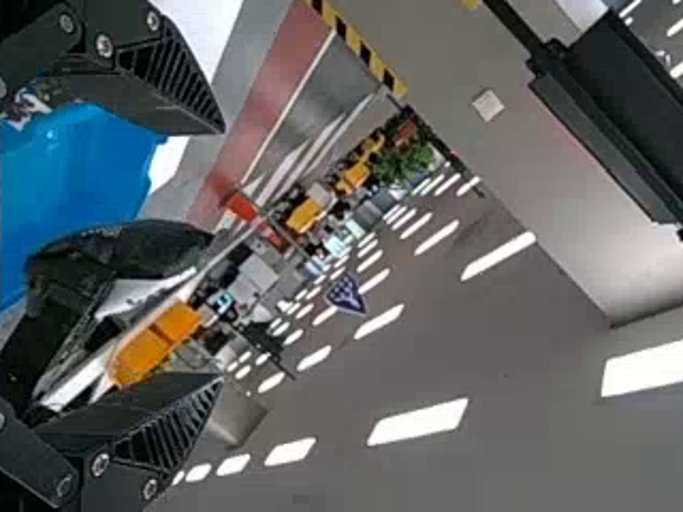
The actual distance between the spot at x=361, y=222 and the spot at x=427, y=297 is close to 21.5 ft.
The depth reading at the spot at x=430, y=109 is 8.2 ft.
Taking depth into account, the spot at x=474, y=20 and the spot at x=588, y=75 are 3.1 ft apart.
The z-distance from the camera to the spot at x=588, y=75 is 4.5 ft.
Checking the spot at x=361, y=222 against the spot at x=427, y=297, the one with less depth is the spot at x=427, y=297.
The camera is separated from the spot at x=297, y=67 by 11.4 ft.
